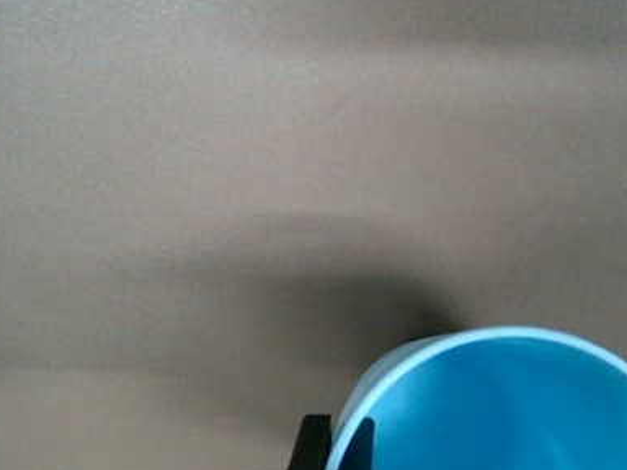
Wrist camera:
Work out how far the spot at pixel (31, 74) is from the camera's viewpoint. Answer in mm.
approx. 169 mm
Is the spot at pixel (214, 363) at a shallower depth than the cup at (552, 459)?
nope
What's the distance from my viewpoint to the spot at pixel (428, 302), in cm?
approx. 18.2 cm
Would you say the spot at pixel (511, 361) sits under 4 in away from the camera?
nope
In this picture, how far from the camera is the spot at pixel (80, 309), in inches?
approx. 7.8 in
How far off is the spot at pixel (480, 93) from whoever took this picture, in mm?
approx. 155 mm
